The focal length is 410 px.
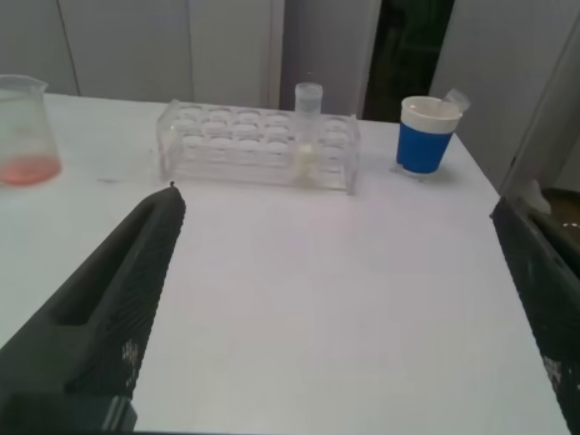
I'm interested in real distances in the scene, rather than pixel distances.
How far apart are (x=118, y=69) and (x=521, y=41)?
4.492 feet

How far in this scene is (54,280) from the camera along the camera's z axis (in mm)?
362

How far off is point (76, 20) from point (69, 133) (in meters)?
0.922

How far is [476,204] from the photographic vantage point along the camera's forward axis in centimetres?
50.2

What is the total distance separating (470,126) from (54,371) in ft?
5.600

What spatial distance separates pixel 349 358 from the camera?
1.032 feet

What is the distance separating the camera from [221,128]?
48.8 cm

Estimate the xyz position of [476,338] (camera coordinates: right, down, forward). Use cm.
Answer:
(15.9, 10.2, 33.6)

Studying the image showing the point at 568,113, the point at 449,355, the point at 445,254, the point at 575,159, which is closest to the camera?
the point at 449,355

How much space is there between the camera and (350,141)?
1.570 feet

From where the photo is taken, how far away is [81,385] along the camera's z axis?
6.9cm

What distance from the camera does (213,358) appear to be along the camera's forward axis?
0.309 meters

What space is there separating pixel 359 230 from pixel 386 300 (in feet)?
0.331

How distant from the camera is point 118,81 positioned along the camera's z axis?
140.0cm

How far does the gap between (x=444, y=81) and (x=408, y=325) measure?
4.512ft

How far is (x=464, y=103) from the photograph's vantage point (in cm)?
50.0

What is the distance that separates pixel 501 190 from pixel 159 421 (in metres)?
1.718

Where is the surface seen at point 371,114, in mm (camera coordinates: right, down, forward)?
(568, -711, 2793)

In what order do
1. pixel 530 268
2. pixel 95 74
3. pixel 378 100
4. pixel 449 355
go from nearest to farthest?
pixel 530 268
pixel 449 355
pixel 95 74
pixel 378 100

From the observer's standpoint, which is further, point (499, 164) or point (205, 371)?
point (499, 164)

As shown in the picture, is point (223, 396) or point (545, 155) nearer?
point (223, 396)

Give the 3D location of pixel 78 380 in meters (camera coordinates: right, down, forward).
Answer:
(-0.035, 0.027, 0.068)

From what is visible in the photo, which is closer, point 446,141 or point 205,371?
point 205,371
